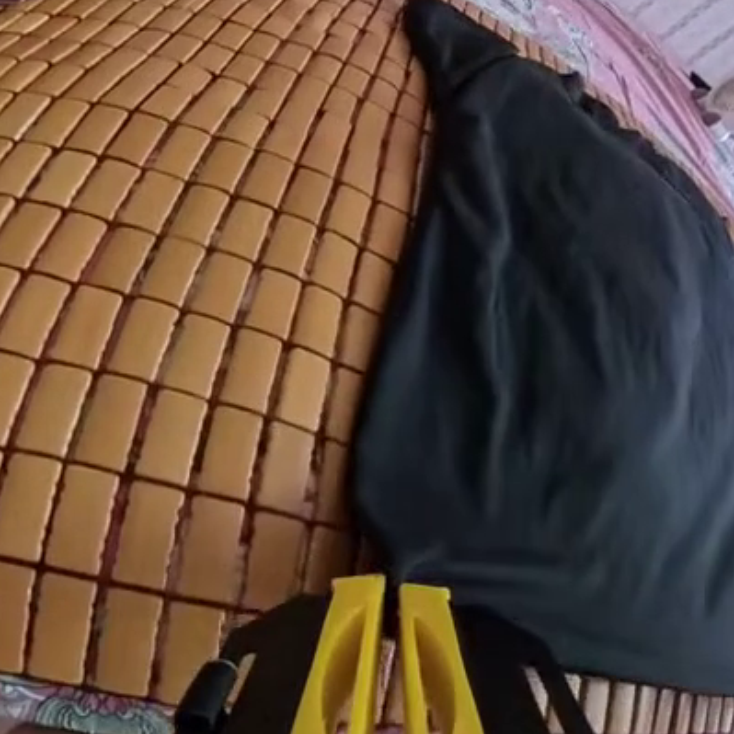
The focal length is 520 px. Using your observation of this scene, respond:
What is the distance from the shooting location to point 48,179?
0.29 meters

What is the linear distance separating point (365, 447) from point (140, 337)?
0.426ft

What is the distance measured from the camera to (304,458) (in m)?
0.26

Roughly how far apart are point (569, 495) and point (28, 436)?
0.32 metres

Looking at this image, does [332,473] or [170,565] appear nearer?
[170,565]

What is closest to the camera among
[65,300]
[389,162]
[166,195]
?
[65,300]

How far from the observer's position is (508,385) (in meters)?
0.35

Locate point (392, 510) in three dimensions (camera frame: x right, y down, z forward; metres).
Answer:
(0.013, 0.074, 0.263)

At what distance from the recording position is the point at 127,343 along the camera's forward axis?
256 millimetres

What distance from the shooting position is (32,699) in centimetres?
18.0

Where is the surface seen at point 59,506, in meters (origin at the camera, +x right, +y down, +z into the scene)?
(-0.136, 0.050, 0.202)

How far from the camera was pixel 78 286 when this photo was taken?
0.26 metres

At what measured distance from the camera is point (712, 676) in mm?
330

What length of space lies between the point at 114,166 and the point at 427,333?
22.4 centimetres

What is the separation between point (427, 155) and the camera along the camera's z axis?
0.46 meters

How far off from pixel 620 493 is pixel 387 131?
356 millimetres

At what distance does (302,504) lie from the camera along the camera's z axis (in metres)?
0.25

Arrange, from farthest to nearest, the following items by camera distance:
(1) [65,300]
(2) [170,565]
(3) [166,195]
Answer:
(3) [166,195], (1) [65,300], (2) [170,565]

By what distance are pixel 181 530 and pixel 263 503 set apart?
0.04 meters

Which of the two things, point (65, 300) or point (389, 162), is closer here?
point (65, 300)

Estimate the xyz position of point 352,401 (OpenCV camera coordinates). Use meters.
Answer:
(-0.008, 0.019, 0.295)

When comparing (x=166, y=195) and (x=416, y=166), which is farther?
(x=416, y=166)

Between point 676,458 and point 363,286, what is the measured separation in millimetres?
319
